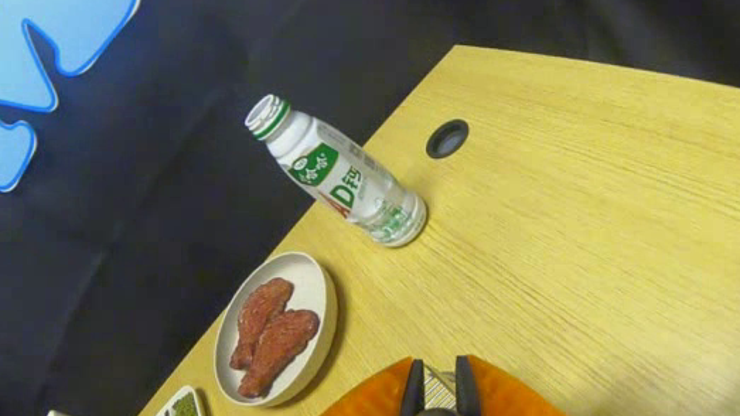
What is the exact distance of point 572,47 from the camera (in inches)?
27.03

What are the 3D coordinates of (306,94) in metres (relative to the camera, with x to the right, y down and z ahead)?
(-0.091, -0.177, 0.616)

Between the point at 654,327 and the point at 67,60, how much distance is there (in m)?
0.68

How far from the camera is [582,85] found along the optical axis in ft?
1.33

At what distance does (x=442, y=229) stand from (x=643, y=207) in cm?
18.5

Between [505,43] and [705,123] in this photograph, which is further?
[505,43]

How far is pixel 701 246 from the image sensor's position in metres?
0.23

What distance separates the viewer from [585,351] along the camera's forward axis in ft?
0.83

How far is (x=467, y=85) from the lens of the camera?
0.56 meters

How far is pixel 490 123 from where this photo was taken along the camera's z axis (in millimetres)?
478

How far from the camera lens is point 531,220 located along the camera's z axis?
35.4 cm

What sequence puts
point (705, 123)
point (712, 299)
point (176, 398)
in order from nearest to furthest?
point (712, 299)
point (705, 123)
point (176, 398)

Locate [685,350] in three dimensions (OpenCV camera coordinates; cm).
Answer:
(17.1, 9.6, 20.5)

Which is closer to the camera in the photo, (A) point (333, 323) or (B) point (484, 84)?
(A) point (333, 323)

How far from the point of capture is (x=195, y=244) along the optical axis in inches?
24.75

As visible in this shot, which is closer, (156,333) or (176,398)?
(176,398)

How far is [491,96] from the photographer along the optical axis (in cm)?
50.9

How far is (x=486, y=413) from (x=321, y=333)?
1.002 feet

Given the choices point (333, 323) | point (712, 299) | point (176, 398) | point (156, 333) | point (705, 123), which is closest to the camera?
point (712, 299)

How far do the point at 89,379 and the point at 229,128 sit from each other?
518 millimetres

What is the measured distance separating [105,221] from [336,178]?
1.296ft

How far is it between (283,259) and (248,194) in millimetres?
158

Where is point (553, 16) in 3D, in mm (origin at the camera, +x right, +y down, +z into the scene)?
(295, -364, 660)
